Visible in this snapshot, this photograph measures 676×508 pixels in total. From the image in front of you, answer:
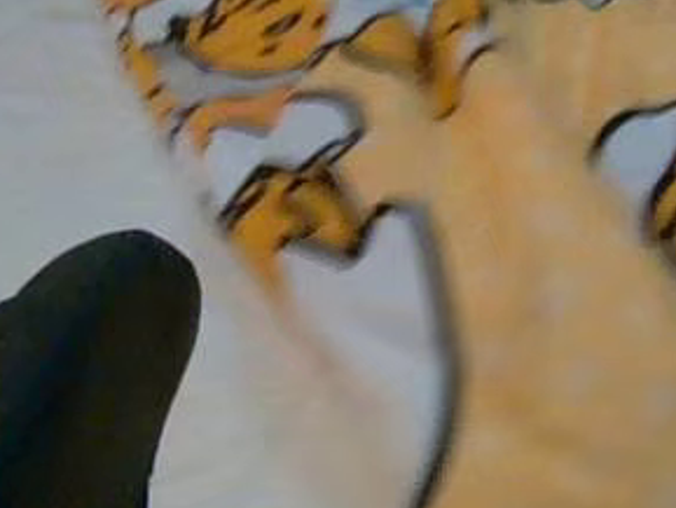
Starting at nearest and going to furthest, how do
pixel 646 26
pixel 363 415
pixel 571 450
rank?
pixel 571 450
pixel 363 415
pixel 646 26

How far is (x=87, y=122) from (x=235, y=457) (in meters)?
0.298

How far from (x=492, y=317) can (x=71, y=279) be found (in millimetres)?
247

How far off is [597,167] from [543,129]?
29 millimetres

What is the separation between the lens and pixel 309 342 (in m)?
0.382

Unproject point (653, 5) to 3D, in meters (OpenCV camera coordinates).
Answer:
(0.161, -0.127, 0.472)

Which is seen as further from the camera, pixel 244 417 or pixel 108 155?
pixel 108 155

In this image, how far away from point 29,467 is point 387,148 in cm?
35.1

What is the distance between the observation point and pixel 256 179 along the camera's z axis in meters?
0.456

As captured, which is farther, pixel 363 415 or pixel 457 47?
pixel 457 47

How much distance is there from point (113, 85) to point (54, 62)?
8.1 cm

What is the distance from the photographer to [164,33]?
642 mm

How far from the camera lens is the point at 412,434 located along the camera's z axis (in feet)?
1.102

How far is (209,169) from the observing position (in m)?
0.492

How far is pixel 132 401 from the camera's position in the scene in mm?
86

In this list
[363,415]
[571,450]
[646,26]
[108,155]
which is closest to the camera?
[571,450]

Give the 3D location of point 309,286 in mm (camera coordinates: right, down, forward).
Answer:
(-11, 13, 395)

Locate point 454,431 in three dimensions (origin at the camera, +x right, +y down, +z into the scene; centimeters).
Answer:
(3.8, 5.8, 31.3)

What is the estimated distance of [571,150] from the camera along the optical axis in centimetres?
38.9

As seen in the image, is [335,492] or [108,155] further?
[108,155]

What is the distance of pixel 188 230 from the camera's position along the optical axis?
46.1 centimetres

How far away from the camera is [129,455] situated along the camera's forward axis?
85 millimetres

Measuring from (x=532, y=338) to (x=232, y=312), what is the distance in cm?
14.5
